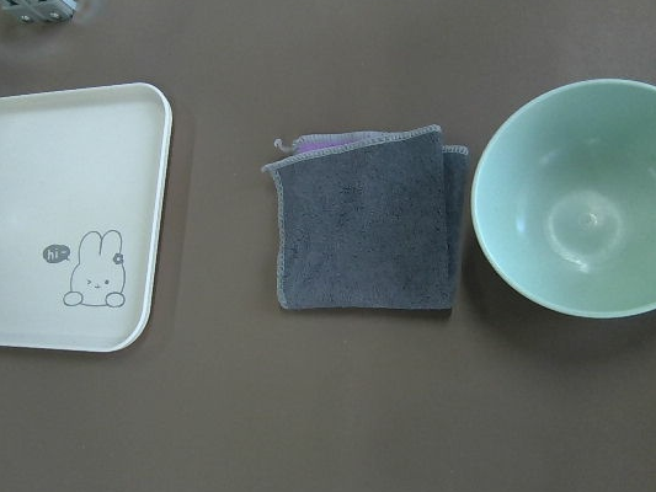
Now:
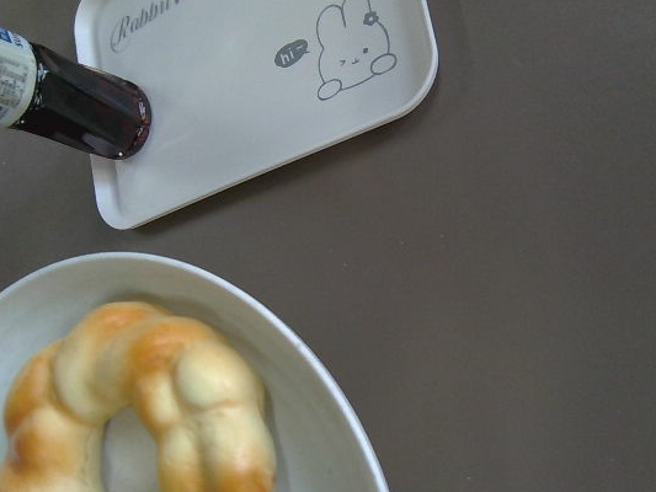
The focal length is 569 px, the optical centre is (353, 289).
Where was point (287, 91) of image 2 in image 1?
[43, 283]
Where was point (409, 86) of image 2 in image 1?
[124, 327]
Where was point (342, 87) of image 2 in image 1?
[82, 302]
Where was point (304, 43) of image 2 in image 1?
[68, 251]
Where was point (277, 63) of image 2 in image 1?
[44, 255]
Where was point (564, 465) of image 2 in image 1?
out of view
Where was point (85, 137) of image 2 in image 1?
out of view
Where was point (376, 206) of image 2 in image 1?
[74, 409]
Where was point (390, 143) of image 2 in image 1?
[100, 364]
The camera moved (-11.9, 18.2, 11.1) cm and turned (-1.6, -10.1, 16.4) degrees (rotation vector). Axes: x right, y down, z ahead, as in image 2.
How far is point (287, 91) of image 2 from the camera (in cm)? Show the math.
In image 1: (43, 283)
Lens distortion: small
Without the rotation = (43, 283) rotated by (1.6, 10.1, -16.4) degrees = (170, 336)
Shift in y = 336 - 91 = 245 px
Pixels from centre = 336 - 289 = 47 px
Depth = (focal length · move down - pixels from centre · move ahead) / shift = (569 · 18.2 - 47 · 11.1) / 245 = (10355.8 - 521.7) / 245 = 9834.1 / 245 = 40.1 cm
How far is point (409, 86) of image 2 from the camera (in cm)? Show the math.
In image 1: (124, 327)
Lens distortion: small
Without the rotation = (124, 327) rotated by (1.6, 10.1, -16.4) degrees = (249, 356)
Shift in y = 356 - 86 = 270 px
Pixels from centre = 356 - 289 = 67 px
Depth = (focal length · move down - pixels from centre · move ahead) / shift = (569 · 18.2 - 67 · 11.1) / 270 = (10355.8 - 743.7) / 270 = 9612.1 / 270 = 35.6 cm
